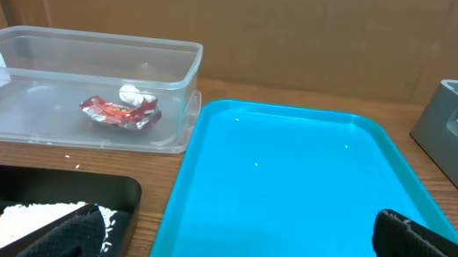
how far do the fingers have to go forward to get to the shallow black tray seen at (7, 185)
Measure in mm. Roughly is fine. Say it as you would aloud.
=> One hundred fifty-one millimetres.
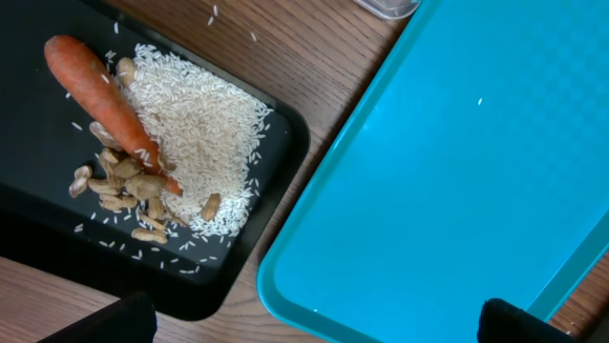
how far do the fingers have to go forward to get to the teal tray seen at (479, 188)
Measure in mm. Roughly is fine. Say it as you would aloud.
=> Two hundred thirteen millimetres.
